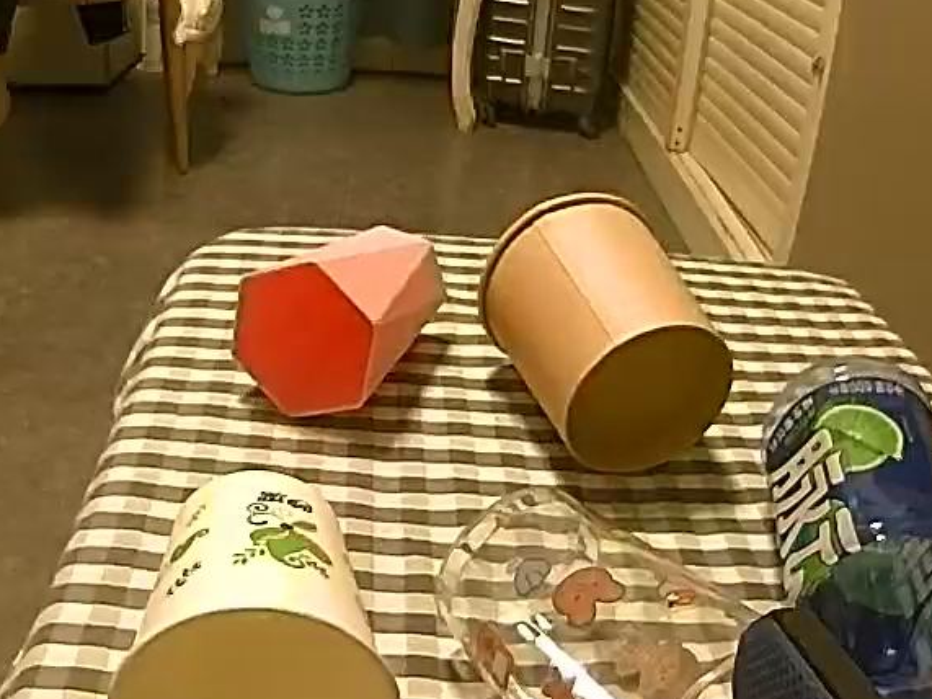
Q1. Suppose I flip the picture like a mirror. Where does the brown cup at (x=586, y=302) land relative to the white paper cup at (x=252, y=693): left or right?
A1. Left

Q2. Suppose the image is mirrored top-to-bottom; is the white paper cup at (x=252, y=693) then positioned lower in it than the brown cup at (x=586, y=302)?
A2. No

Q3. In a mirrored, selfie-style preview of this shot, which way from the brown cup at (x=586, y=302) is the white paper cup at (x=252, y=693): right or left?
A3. Right

